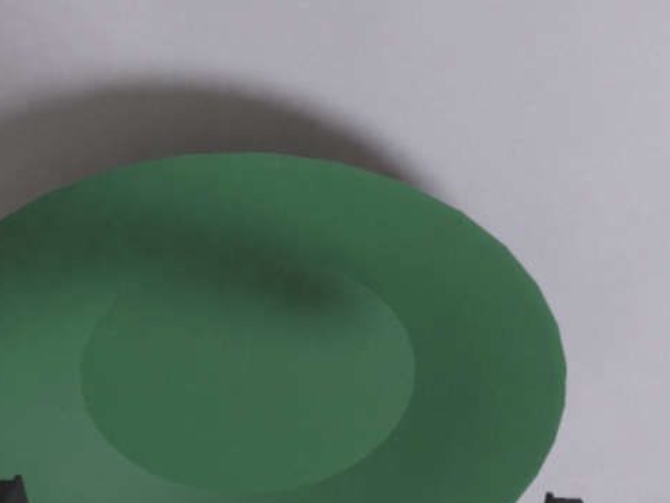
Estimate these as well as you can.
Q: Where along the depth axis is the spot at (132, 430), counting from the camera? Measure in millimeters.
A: About 178 millimeters
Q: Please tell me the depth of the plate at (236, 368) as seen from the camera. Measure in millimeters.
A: About 168 millimeters
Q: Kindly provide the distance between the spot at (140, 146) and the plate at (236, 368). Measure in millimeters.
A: About 62 millimeters
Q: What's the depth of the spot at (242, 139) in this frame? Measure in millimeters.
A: About 138 millimeters
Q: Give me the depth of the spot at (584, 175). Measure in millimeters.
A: About 150 millimeters
